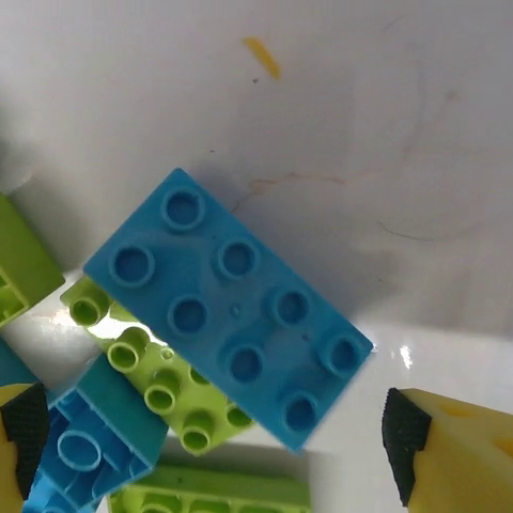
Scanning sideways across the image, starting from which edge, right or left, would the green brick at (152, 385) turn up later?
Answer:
right
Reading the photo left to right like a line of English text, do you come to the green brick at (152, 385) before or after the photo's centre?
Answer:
before
